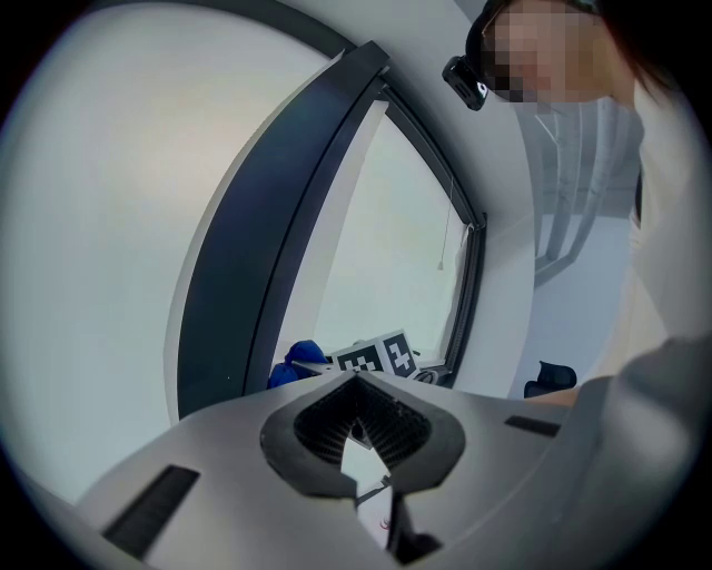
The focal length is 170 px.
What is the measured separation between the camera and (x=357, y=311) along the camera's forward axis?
40.1 centimetres

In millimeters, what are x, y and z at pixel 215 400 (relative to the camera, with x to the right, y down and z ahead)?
(-163, 136, 140)

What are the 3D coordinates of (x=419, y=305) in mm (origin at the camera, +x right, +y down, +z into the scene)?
(233, 73, 569)

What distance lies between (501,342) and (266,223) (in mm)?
914

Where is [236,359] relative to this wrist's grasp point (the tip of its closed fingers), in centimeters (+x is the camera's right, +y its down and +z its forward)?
(-14.2, 3.1, 4.9)

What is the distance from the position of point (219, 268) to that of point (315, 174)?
0.586 feet

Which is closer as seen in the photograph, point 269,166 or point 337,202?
point 269,166

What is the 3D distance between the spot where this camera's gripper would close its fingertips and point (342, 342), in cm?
28.6

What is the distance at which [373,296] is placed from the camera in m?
0.428

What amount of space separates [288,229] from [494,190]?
3.023 feet

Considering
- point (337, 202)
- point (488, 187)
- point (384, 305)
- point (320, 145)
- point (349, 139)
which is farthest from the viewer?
point (488, 187)

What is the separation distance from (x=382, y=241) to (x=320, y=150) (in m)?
0.272

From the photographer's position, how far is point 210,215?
0.142m

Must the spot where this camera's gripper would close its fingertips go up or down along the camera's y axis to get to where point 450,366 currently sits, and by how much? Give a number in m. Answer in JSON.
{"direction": "down", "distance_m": 0.328}

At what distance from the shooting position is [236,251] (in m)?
0.152

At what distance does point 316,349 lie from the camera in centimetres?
27.8

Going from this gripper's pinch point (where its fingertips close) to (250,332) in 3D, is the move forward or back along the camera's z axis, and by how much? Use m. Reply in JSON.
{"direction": "forward", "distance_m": 0.059}

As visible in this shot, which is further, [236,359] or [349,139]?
[349,139]

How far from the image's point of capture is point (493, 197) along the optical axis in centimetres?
63.5

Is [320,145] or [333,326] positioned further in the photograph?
[333,326]

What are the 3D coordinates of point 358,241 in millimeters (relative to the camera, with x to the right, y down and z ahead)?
(11, -102, 380)

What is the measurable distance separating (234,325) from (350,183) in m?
0.357

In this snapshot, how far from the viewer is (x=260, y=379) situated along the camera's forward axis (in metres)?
0.196

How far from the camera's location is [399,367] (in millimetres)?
176

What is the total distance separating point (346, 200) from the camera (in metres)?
0.346

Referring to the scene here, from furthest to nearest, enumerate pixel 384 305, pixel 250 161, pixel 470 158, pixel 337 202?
pixel 470 158
pixel 384 305
pixel 337 202
pixel 250 161

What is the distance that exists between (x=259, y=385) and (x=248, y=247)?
18.4 centimetres
